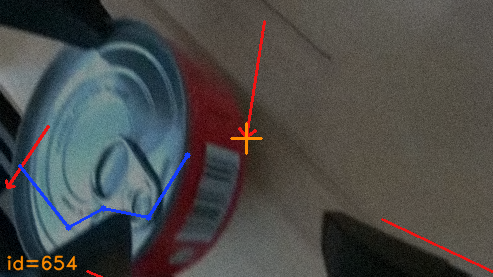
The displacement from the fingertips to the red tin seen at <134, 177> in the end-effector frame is 30 millimeters to the left, 6 millimeters up and 22 millimeters forward.
